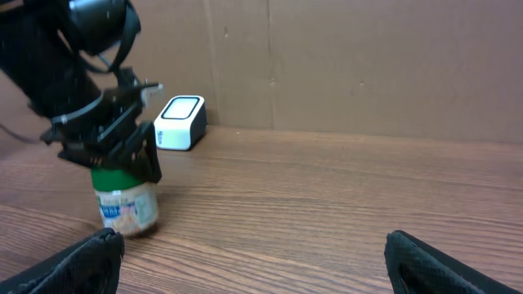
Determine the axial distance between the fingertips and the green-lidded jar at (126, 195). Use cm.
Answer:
Still 18.3 cm.
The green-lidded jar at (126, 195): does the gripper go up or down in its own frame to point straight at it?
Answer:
You'd move down.
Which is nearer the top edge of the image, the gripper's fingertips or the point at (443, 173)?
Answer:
The point at (443, 173) is nearer the top of the image than the gripper's fingertips.
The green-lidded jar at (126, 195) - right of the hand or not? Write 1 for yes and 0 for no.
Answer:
0
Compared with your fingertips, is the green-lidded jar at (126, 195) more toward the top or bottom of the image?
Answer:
The green-lidded jar at (126, 195) is nearer the top of the image than the fingertips.
